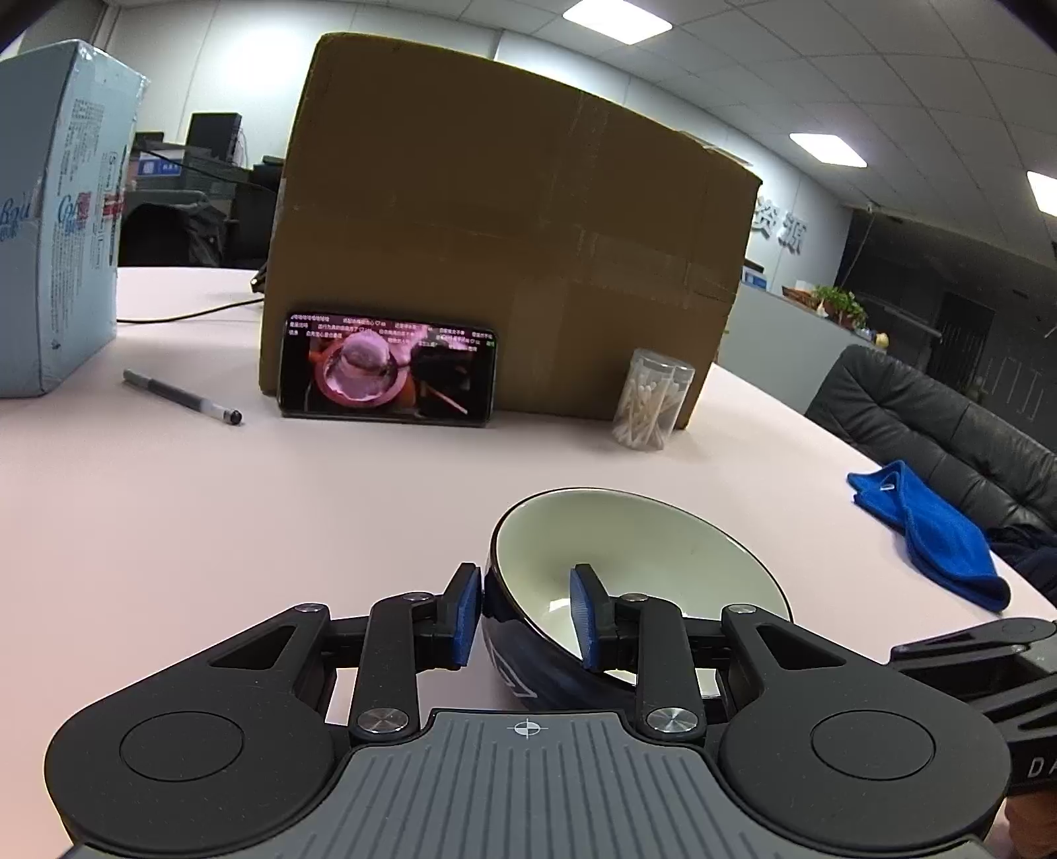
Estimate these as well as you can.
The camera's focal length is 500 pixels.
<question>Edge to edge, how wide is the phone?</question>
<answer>7.5 cm</answer>
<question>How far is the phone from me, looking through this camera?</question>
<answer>33.1 cm</answer>
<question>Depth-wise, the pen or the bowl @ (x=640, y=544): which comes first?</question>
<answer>the bowl</answer>
